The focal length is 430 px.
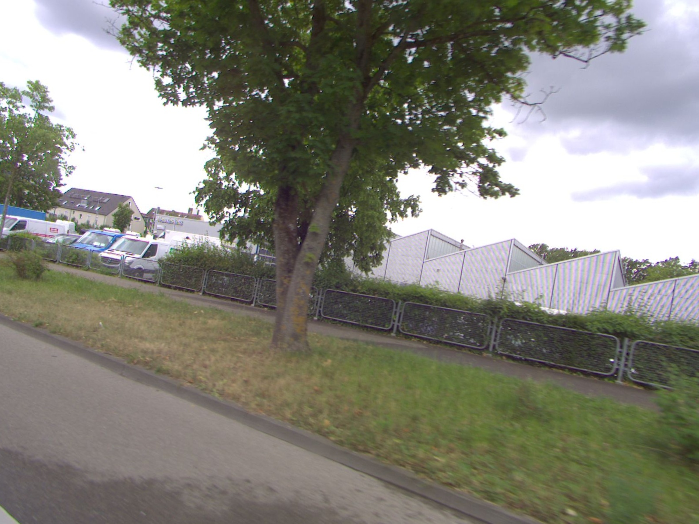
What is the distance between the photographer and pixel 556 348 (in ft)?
30.3

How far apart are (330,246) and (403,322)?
15.7 ft

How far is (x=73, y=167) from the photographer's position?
540 inches

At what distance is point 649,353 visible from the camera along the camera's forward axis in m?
8.52

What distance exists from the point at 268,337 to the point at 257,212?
7.12 m

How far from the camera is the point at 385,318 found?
1151 cm

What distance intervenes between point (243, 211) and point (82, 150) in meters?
4.76

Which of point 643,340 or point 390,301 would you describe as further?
point 390,301

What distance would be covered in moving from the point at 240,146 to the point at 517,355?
7496mm

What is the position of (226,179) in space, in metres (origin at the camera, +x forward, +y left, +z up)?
(14.12, 4.00, 2.59)

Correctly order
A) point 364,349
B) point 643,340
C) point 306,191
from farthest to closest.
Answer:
point 643,340 > point 364,349 > point 306,191

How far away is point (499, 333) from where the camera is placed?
9.83m

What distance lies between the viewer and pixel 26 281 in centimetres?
1074

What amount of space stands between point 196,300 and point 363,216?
18.3ft

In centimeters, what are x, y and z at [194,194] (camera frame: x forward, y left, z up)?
(1405, 501, 210)

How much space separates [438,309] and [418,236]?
38.3m

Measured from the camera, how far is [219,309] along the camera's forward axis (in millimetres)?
10383

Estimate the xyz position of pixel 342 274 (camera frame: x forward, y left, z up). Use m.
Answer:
(13.38, 0.20, -0.38)

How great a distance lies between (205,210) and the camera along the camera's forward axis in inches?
595

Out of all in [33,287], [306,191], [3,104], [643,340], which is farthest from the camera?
[3,104]

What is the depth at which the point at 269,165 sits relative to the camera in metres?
6.51

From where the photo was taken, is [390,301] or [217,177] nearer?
[390,301]
